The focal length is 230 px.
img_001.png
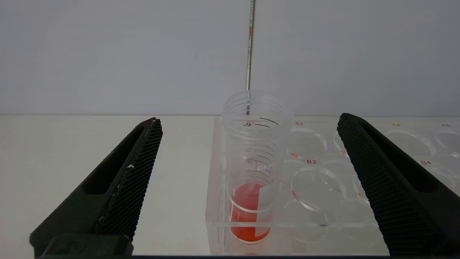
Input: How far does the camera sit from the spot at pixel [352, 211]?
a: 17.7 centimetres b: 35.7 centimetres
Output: a
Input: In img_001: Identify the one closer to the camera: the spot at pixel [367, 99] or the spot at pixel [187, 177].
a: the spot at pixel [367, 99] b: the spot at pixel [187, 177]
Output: b
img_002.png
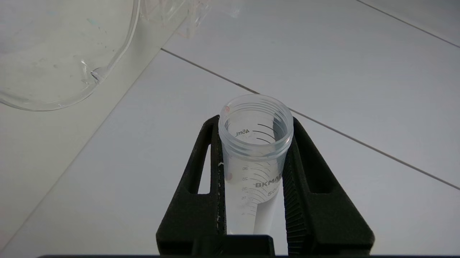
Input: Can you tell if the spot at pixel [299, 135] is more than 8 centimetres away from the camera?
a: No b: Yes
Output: b
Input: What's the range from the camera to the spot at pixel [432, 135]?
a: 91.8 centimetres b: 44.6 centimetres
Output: b
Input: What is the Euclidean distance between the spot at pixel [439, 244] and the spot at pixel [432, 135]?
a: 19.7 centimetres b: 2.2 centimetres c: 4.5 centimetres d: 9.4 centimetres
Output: a
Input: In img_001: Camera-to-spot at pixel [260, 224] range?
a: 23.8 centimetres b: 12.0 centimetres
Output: b
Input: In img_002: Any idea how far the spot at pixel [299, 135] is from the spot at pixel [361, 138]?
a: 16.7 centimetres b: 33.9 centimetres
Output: b
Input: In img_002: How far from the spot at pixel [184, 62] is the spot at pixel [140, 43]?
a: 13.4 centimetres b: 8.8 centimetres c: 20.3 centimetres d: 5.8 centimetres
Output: b
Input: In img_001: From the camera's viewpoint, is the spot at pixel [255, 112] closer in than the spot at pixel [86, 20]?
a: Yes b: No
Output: b
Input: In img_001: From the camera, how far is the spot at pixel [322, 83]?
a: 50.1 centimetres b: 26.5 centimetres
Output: b
